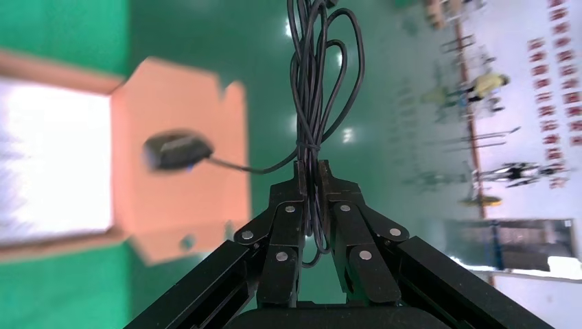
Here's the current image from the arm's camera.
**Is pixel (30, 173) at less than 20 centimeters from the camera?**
no

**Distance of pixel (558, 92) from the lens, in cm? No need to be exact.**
378 centimeters

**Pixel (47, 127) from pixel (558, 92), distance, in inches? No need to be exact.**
201 inches

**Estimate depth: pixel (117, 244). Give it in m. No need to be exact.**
0.46 meters

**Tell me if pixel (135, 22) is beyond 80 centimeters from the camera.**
no

